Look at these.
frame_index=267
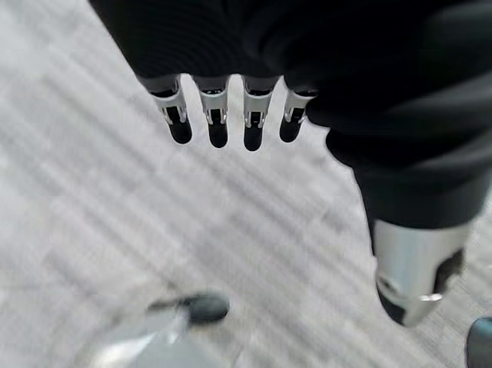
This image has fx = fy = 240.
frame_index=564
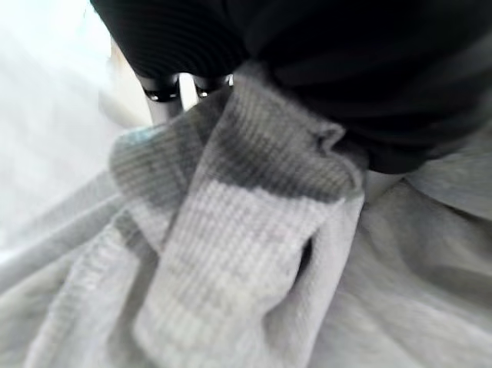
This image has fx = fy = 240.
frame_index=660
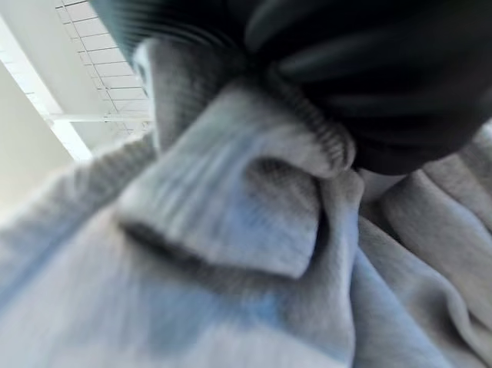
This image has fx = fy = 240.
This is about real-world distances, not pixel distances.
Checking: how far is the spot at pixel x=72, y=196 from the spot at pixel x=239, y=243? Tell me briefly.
Approximately 4.1 centimetres.
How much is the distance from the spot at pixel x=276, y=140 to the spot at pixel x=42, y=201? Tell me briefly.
The distance is about 5.6 centimetres.
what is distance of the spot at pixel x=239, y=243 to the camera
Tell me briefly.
The camera is 6.2 centimetres from the spot at pixel x=239, y=243.
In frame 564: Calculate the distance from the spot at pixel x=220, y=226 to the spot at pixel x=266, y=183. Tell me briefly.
1.8 centimetres
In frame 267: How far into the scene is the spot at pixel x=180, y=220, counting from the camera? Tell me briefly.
I'd estimate 65.2 centimetres.
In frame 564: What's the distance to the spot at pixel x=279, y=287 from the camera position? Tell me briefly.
I'd estimate 7.1 centimetres.
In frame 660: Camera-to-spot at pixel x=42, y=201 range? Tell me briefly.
Around 5.5 centimetres.
